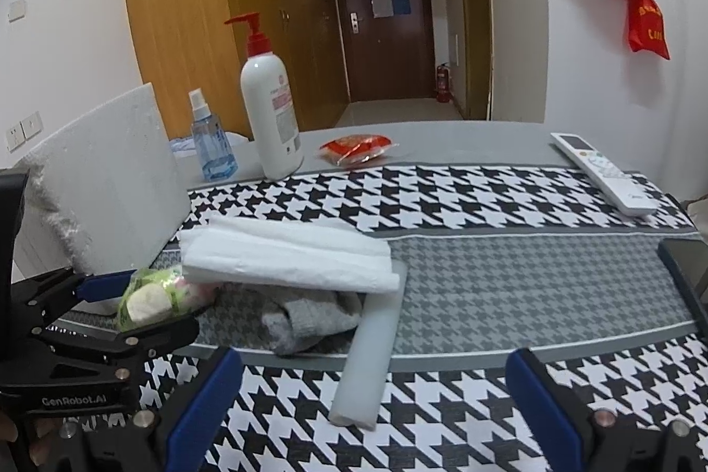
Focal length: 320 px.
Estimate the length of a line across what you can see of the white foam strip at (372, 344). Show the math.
Physical size ≈ 2.2 cm
Endpoints: (353, 339), (392, 349)
Apparent size = √((392 − 353)² + (349 − 339)²) = 40 px
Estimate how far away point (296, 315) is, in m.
0.159
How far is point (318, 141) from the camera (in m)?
0.433
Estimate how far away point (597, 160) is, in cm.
28.9
